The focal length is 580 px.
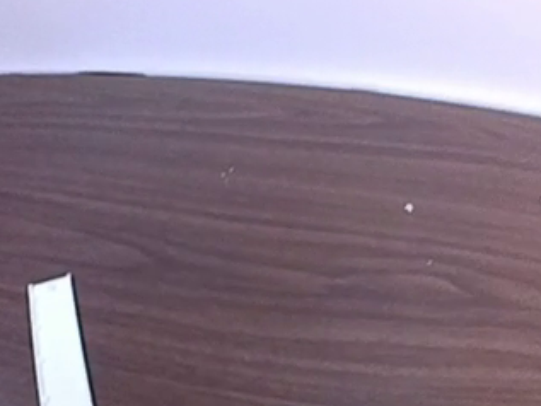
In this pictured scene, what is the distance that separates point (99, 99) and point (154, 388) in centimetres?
32.5

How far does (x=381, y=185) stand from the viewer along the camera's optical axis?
1.407 feet

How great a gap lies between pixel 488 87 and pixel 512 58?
0.038 meters

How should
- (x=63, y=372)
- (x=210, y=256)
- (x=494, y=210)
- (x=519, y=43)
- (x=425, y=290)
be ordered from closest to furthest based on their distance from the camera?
1. (x=63, y=372)
2. (x=425, y=290)
3. (x=210, y=256)
4. (x=494, y=210)
5. (x=519, y=43)

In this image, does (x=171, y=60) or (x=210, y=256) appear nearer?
(x=210, y=256)

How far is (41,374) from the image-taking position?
30.2 cm

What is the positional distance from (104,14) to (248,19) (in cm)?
14.9

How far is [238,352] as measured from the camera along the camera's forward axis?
1.044ft

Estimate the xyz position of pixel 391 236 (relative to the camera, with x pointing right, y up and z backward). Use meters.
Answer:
(0.082, -0.022, -0.388)

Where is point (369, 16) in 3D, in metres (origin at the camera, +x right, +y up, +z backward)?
(0.091, 0.172, -0.510)

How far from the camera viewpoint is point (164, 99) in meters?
0.526

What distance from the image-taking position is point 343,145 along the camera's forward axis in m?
0.469

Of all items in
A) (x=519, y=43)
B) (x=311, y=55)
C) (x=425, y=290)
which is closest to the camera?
(x=425, y=290)

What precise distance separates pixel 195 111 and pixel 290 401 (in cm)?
29.6

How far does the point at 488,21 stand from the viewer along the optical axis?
48.7cm

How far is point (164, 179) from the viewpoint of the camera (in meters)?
0.436

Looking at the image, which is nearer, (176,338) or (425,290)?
(176,338)

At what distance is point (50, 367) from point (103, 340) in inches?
1.41

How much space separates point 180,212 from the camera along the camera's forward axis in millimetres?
408

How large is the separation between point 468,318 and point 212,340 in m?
0.155

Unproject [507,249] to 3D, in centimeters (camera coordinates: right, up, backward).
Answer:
(16.4, -3.0, -37.8)

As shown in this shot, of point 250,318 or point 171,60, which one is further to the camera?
point 171,60

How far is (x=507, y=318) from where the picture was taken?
333mm
